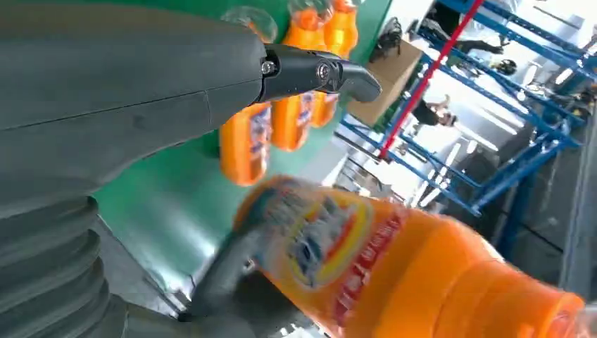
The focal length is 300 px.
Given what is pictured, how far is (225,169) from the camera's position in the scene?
1.536ft

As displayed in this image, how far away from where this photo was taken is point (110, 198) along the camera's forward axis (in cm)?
31.0

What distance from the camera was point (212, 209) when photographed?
0.544m

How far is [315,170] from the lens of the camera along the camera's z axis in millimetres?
1942

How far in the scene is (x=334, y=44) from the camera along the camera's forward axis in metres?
0.474
